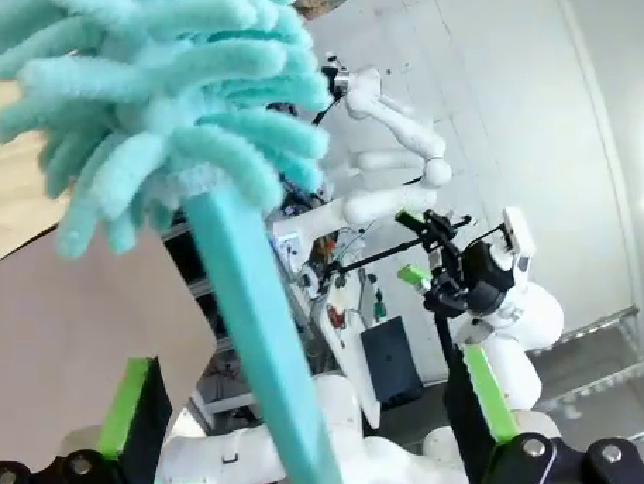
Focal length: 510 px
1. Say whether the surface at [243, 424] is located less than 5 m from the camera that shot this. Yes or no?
yes
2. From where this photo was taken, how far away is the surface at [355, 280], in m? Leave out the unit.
2.72
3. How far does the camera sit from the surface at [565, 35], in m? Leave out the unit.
3.07
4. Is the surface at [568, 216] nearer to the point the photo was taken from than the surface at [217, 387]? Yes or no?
no
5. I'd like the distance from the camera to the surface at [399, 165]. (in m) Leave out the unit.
2.52
